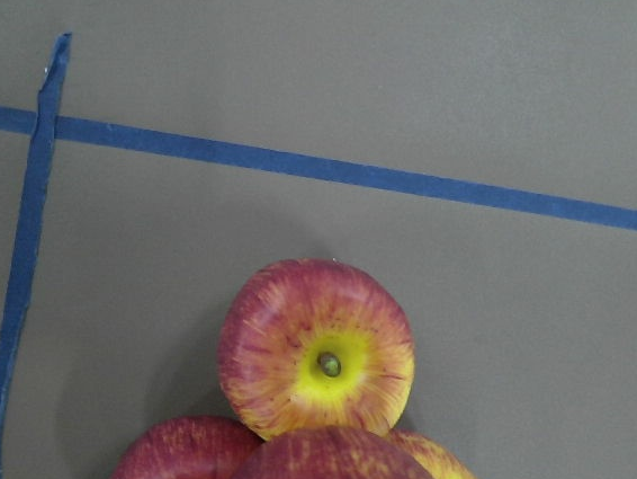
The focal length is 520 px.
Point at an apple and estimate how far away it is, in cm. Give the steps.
Pixel: (315, 352)
Edges: (219, 351), (413, 343)
Apparent size = √((413 - 219)² + (351 - 343)²) = 194 px
Actual size ≈ 6.4 cm
Depth = focal length · actual size / apparent size = 520 · 6.4 / 194 = 17.2 cm
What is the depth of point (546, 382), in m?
0.237
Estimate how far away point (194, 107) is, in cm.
22.2
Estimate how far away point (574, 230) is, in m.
0.241
